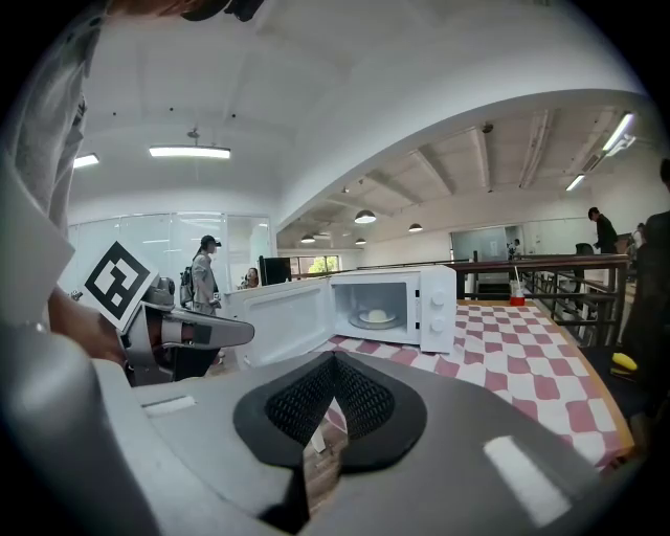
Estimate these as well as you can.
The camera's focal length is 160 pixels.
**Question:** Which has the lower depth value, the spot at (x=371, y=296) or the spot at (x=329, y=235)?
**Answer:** the spot at (x=371, y=296)

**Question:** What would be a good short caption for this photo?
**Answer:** Gripper facing an open microwave

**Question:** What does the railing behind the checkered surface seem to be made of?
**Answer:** Dark wood or metal

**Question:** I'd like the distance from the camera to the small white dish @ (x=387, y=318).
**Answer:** 61 cm

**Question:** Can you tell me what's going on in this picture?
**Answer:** A fisheye view over a gripper's black jaws shows an open white microwave with a pale item on a dish inside, on a red-and-white checkered table in a bright room with people in the background.

